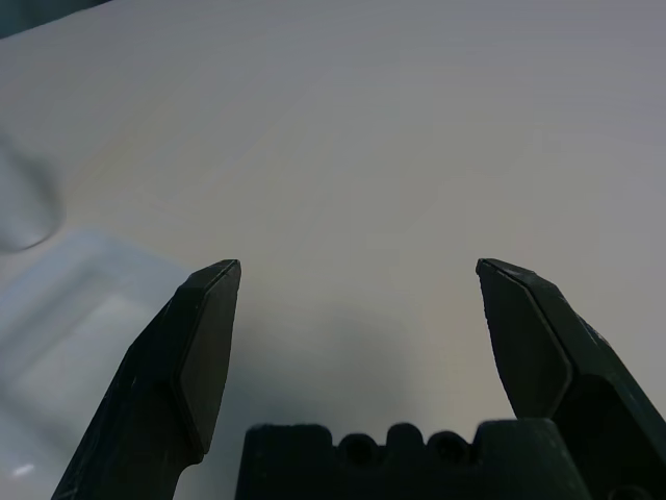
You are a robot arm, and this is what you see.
The estimated depth of point (459, 333) from the camera is 0.234 m.
The estimated depth of point (385, 192) from the camera is 0.331 m.
The estimated depth of point (332, 293) from the camera is 0.262 m.
The estimated depth of point (625, 452) from the camera is 0.068 m.
The estimated depth of point (83, 327) from the camera is 0.258 m.
The estimated depth of point (480, 364) from the camera is 0.220 m.
